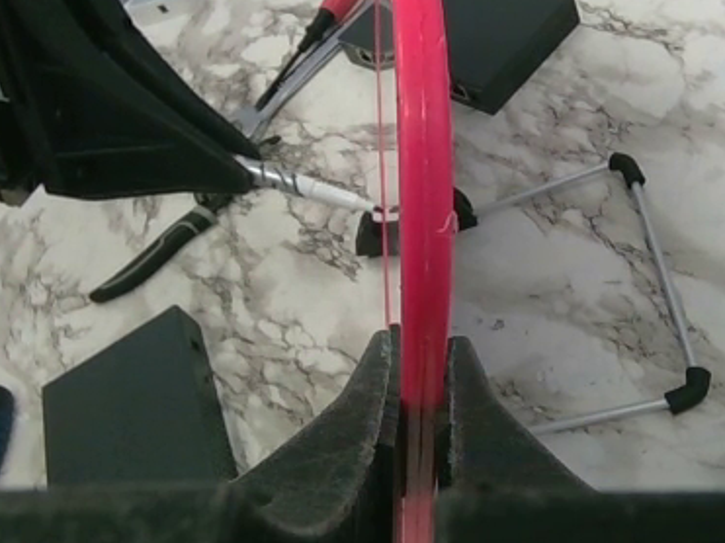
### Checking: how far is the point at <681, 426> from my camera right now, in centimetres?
33.4 centimetres

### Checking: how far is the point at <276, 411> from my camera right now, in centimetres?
44.5 centimetres

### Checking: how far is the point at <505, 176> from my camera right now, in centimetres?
46.8 centimetres

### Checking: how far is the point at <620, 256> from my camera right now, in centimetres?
39.8 centimetres

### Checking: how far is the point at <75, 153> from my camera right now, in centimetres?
34.0 centimetres

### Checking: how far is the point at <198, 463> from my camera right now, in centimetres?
41.8 centimetres

